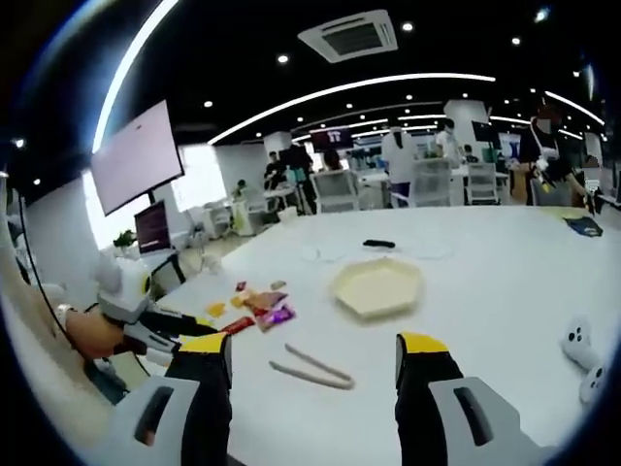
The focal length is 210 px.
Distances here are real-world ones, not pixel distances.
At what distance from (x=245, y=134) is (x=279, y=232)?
5.815 meters

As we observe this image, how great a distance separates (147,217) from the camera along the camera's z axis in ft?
2.534

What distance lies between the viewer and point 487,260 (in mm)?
421

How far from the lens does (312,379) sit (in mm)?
264

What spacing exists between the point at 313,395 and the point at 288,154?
4329mm

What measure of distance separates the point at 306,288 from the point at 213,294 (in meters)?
0.303

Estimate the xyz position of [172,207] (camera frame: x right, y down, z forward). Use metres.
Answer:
(-3.454, -0.815, 4.115)

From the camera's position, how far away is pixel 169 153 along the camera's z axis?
0.611m

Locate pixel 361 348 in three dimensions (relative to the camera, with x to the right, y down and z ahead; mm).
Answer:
(81, 183, 311)

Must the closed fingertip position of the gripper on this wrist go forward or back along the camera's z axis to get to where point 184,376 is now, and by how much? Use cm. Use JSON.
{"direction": "back", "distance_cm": 7.0}

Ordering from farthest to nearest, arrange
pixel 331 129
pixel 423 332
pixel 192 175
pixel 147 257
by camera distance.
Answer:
pixel 192 175
pixel 331 129
pixel 147 257
pixel 423 332

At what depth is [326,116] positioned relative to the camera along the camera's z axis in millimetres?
5203

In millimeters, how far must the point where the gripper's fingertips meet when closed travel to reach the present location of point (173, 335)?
221

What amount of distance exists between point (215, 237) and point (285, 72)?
12.719 ft

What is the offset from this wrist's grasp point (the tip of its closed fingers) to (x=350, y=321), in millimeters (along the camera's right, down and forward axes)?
(61, 105, 252)

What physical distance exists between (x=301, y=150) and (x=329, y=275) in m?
3.949

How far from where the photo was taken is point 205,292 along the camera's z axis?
60.5 centimetres

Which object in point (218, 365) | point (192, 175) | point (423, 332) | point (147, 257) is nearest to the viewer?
point (218, 365)

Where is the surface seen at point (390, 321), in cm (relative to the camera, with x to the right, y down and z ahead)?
(14.6, 15.5, 35.2)

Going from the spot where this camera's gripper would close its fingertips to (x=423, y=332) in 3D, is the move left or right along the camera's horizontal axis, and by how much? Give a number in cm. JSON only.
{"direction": "right", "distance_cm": 18.3}

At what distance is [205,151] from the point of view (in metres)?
4.805

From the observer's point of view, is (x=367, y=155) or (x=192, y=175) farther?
(x=367, y=155)

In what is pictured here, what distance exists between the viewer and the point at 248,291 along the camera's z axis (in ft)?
1.803

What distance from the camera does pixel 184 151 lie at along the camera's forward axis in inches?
168.65

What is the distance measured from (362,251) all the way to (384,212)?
50.8cm
